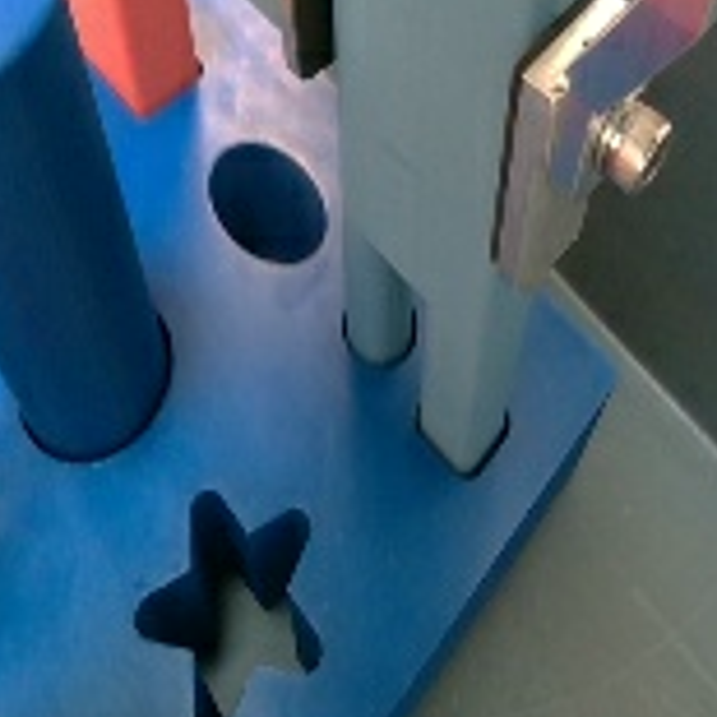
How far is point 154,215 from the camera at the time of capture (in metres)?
0.234

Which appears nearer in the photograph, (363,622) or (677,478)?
(363,622)

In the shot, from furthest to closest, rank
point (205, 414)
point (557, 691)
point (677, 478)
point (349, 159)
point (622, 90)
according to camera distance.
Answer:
1. point (677, 478)
2. point (557, 691)
3. point (205, 414)
4. point (349, 159)
5. point (622, 90)

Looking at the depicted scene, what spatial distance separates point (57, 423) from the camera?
18.7cm

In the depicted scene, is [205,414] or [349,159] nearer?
[349,159]

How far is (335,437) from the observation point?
0.205 metres

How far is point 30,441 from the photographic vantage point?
0.202 metres

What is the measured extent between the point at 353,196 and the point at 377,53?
0.039 meters

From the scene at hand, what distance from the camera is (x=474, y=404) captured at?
0.586ft

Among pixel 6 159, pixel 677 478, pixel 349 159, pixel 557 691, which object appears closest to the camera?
pixel 6 159

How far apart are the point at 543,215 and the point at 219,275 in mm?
127

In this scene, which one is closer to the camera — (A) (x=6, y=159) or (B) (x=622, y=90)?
(B) (x=622, y=90)

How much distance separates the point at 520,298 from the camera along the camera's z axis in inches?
6.21

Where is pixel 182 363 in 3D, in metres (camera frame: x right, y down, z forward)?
(-0.051, 0.001, 0.213)

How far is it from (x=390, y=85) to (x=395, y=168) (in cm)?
1.6

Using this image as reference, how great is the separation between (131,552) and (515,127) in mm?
131

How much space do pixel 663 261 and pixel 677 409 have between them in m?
0.043

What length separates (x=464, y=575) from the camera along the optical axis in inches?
7.53

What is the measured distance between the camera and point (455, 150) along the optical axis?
0.133 meters

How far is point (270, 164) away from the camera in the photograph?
0.252 metres

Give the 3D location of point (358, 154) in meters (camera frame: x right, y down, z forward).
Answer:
(0.000, -0.035, 0.162)

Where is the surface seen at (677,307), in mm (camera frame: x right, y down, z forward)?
(116, -14, 256)

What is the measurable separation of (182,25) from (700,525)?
22.1 cm
